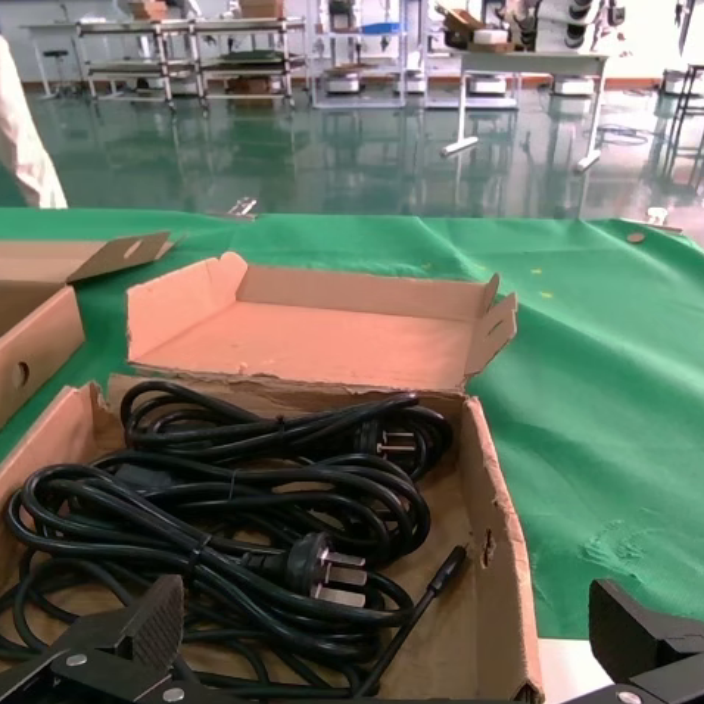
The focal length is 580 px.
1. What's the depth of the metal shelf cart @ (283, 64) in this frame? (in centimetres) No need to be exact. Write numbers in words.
three hundred eighty-four centimetres
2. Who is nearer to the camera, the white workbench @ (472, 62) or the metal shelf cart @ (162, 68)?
the white workbench
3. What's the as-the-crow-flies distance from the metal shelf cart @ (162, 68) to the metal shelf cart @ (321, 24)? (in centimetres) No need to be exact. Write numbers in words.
one hundred twenty-one centimetres
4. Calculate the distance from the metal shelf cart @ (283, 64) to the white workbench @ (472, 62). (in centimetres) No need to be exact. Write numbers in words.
one hundred seventy-seven centimetres
